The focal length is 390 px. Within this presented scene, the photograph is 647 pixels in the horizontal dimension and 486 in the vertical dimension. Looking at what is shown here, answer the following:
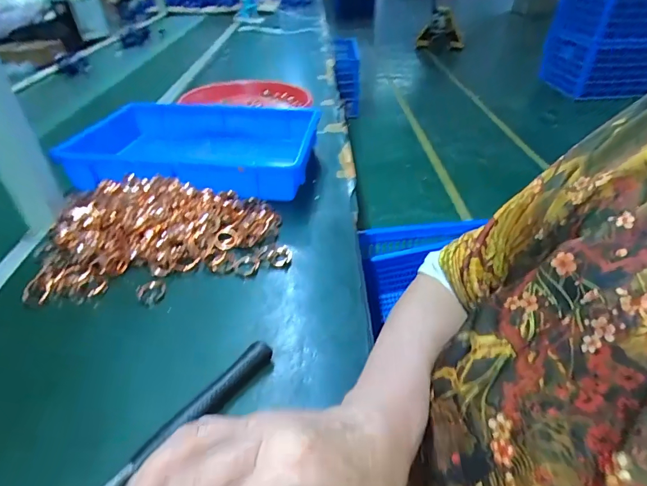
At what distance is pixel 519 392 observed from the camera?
0.196 meters

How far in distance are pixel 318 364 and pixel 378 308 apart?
0.689 meters

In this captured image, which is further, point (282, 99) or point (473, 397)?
point (282, 99)

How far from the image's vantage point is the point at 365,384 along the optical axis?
253mm

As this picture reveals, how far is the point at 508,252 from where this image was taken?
0.889ft

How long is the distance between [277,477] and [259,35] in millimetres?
1746

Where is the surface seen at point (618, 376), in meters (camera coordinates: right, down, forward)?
(0.121, 0.054, 0.161)

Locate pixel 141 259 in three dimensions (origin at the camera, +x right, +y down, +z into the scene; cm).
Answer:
(-21.1, 1.9, 45.7)

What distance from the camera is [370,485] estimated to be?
180 mm

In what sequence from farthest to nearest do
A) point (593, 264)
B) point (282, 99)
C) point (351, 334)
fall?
point (282, 99) > point (351, 334) > point (593, 264)

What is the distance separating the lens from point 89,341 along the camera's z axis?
1.208ft

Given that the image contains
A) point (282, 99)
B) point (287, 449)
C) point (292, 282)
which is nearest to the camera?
point (287, 449)

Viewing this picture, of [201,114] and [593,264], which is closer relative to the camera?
[593,264]

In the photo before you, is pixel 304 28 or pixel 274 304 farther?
pixel 304 28

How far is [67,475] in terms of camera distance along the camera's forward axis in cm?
28.9

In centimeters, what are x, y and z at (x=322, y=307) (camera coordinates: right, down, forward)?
(-0.1, 6.9, 41.9)

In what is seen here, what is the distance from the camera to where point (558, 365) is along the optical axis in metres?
0.185

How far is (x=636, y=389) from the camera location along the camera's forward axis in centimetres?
15.4

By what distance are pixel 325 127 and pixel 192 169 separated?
344 mm

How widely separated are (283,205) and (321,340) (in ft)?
0.790

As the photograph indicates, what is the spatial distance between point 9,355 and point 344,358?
291mm

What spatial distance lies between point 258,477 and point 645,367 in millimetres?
162

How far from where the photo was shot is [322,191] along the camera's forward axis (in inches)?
23.85
